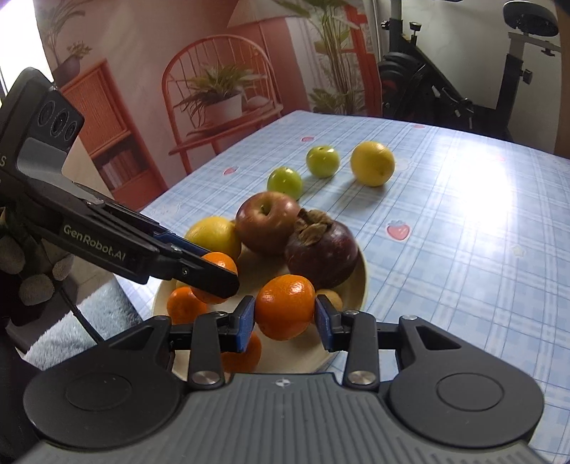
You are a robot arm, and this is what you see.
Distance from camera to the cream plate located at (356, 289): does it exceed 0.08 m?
yes

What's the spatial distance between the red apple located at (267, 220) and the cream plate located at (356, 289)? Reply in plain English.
Measured in 3D, the distance from the red apple located at (267, 220) to the cream plate located at (356, 289) is 0.096 m.

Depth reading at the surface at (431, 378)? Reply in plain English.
Judging by eye, the surface at (431, 378) is 0.051 m from the camera.

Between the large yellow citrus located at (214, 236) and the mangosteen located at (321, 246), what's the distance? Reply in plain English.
Measured in 3D, the distance from the large yellow citrus located at (214, 236) to the mangosteen located at (321, 246) is 0.104 m.

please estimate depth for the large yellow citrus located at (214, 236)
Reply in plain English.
The large yellow citrus located at (214, 236) appears at a camera distance of 0.243 m.

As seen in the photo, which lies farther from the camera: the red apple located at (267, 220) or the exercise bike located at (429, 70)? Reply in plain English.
Of the red apple located at (267, 220) and the exercise bike located at (429, 70), the one sitting further away is the exercise bike.

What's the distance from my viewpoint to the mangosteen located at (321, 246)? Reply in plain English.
The distance from the camera to the mangosteen located at (321, 246) comes out to 0.193 m.

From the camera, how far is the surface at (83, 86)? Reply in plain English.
The depth of the surface at (83, 86) is 0.605 m.

